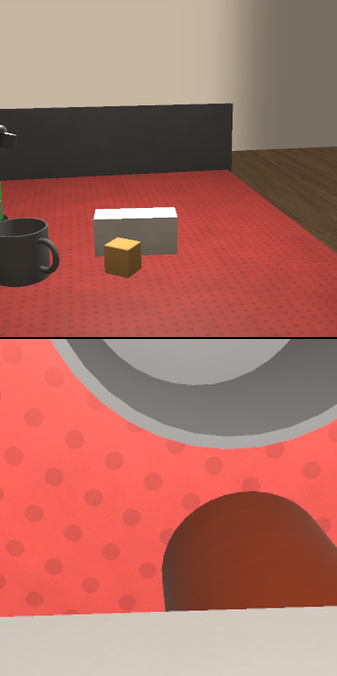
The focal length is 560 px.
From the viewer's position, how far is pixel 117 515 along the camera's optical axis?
0.222 m

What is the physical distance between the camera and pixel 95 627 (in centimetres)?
5.7

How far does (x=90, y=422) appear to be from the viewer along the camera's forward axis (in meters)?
0.208

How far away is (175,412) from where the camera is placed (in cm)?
14.6

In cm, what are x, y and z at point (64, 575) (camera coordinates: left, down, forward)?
(4.3, 2.7, 23.0)

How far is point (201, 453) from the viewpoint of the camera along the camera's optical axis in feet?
0.704

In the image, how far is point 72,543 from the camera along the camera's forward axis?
22.5cm

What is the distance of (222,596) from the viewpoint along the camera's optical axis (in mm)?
159

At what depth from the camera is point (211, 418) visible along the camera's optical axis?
0.481 feet

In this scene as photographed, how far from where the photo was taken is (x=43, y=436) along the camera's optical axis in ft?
0.684
